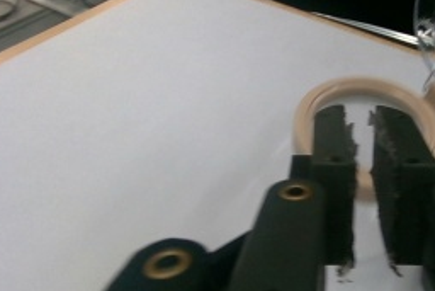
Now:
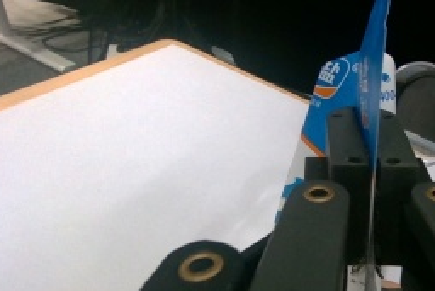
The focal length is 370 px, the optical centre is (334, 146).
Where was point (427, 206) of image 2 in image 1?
on the gripper
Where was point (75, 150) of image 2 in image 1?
[66, 109]
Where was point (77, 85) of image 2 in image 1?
[70, 34]
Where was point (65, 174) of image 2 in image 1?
[54, 138]
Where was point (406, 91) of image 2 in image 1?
out of view
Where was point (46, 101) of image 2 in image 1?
[36, 55]
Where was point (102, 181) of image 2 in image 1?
[96, 142]
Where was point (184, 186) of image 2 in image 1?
[189, 141]
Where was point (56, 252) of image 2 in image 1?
[43, 231]
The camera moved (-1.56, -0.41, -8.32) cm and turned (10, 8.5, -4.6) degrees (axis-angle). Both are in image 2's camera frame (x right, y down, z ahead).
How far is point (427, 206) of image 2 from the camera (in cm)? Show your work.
In image 1: it moves with the camera, so can't triangulate
Depth by eye ≈ 7.3 cm
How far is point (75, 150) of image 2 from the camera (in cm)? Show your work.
In image 1: (66, 109)
Lens distortion: small
Without the rotation = (66, 109) rotated by (-10, -8.5, 4.6) degrees = (-24, 147)
Shift in x = -24 − 75 = -99 px
Pixels from centre = -24 − 334 = -358 px
Depth = (focal length × move right − pixels from centre × move ahead) / shift = (370 × (-1.56) − (-358) × (-8.32)) / (-99) = (-577.2 − 2978.56) / (-99) = -3555.76 / (-99) = 35.9 cm
